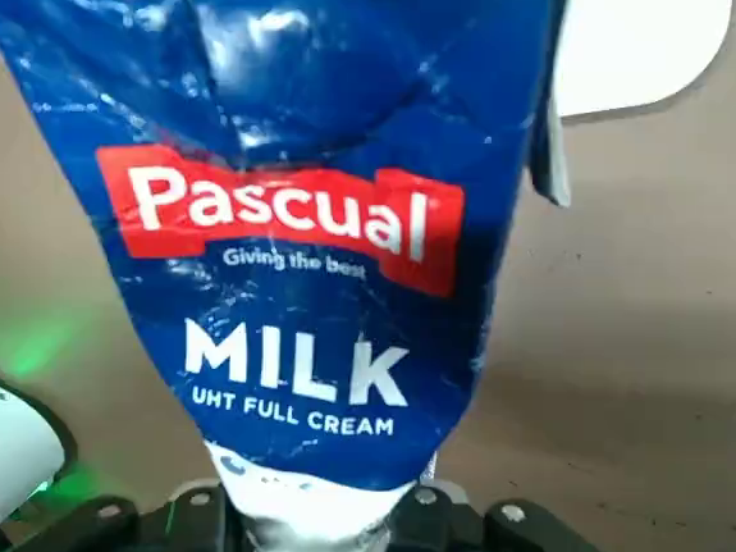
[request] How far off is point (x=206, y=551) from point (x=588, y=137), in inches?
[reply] 11.1 in
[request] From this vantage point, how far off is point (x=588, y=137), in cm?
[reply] 28.4 cm
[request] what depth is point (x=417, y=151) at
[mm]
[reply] 66 mm
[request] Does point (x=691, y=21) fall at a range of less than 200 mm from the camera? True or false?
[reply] False
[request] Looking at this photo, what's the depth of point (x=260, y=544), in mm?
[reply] 107 mm
